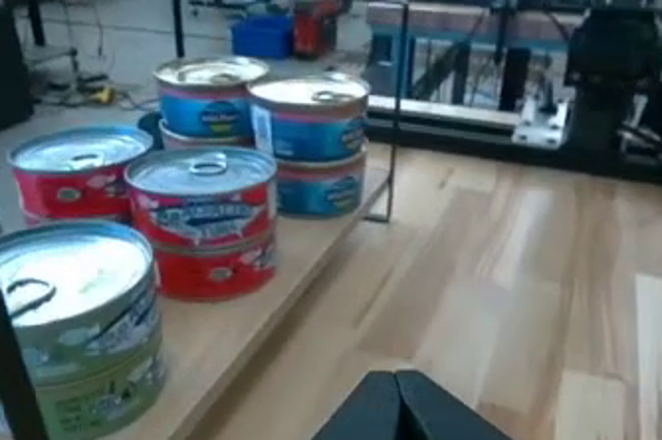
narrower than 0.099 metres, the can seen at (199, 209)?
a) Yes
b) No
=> a
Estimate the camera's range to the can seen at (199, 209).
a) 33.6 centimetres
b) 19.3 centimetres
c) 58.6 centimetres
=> a
